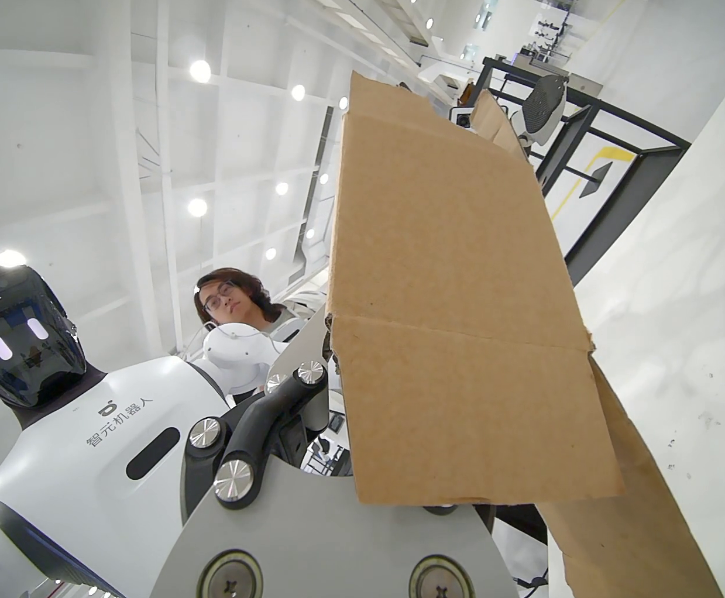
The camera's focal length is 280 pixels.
| nearer item, the spot at (177,40) vs the spot at (30,276) | the spot at (30,276) |
| nearer item, the spot at (135,520) vs the spot at (216,126) | the spot at (135,520) |
| nearer item, the spot at (106,93) vs the spot at (238,332) | the spot at (238,332) |
